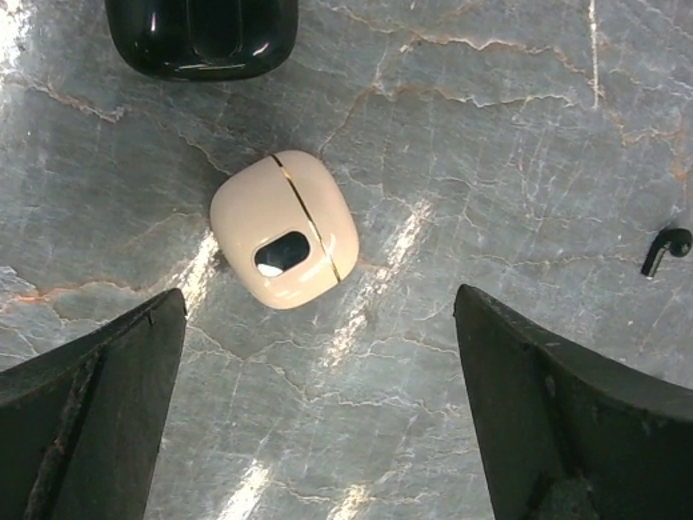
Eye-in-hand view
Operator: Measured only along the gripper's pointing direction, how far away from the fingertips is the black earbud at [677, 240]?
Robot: The fingertips would draw level with the black earbud at [677, 240] after a forward move of 9.1 centimeters.
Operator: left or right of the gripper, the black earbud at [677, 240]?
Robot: In this image, the black earbud at [677, 240] sits on the gripper's right.
